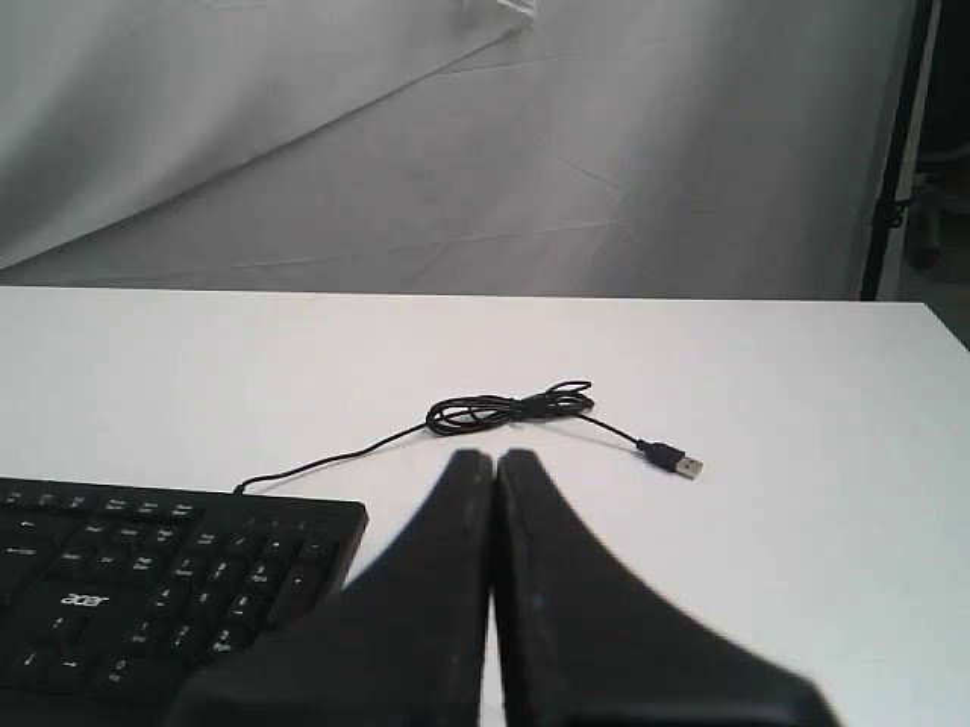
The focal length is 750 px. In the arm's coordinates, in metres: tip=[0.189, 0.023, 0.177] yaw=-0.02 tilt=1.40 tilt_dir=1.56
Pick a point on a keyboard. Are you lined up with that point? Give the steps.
Keyboard: at (150, 582)
Going straight down, the gripper lands: below the image
Gap right in the image ≈ -0.160 m
Gap up in the image ≈ 0.158 m
Image right, in the arm's axes = (cos(yaw), sin(yaw)) = (cos(-0.02), sin(-0.02)) = (1.000, -0.020)
Image up, in the arm's axes = (-sin(yaw), cos(yaw)) = (0.020, 1.000)
Move = gap right × image right + gap up × image up = -0.160 × (1.000, -0.020) + 0.158 × (0.020, 1.000) = (-0.157, 0.161) m
New position = tip + move = (0.189, 0.023) + (-0.157, 0.161) = (0.032, 0.184) m
Length of the move = √((-0.157)² + 0.161²) = 0.225 m
Lined up (within 0.02 m)? 0.225 ≥ 0.02, so no
